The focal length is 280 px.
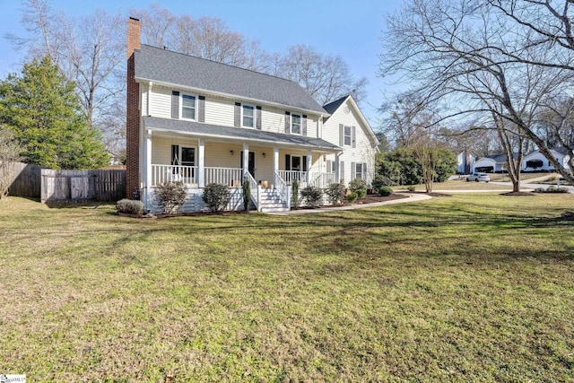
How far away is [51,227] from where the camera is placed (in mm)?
7781

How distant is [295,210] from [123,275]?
30.7ft

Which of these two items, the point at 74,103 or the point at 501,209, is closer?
the point at 501,209

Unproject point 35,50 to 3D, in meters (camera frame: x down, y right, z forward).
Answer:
(-11.81, -21.09, 23.39)

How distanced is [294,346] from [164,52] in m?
17.7

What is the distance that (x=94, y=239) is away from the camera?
6500mm

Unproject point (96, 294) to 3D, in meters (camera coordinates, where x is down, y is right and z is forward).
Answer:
(1.38, -2.55, 3.73)

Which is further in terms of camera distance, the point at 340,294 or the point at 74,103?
the point at 74,103

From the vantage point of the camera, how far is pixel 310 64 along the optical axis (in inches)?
1286

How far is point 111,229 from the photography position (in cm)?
783

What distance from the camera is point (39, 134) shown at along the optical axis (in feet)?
58.4

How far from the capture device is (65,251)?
5539 millimetres

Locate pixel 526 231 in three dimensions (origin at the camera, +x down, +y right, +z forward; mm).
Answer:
(1144, 6802, 7910)

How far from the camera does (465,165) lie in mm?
70375

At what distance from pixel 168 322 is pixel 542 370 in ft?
11.8

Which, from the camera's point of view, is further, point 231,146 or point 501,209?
point 231,146

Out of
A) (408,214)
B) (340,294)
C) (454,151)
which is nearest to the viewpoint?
(340,294)

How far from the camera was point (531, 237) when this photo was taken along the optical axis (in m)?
7.29

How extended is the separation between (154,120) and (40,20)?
21.3 metres

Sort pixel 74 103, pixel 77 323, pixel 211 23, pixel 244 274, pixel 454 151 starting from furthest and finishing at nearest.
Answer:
pixel 454 151 > pixel 211 23 > pixel 74 103 > pixel 244 274 > pixel 77 323

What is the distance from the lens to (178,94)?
13.7 metres

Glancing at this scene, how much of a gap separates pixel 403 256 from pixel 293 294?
2.99m

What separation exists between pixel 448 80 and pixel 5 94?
81.6 feet
